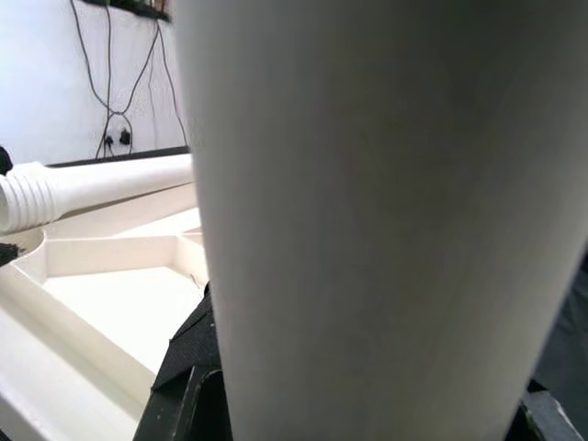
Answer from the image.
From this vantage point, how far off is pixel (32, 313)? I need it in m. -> Estimated at 0.246 meters.
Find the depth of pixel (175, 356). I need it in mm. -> The depth is 70 millimeters.
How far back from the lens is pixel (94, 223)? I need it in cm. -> Somewhere near 34.3 centimeters.
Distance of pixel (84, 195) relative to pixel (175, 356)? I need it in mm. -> About 308 millimeters apart.
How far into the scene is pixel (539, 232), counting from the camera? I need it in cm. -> Somewhere near 4.8 centimeters.
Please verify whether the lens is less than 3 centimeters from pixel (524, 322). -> no
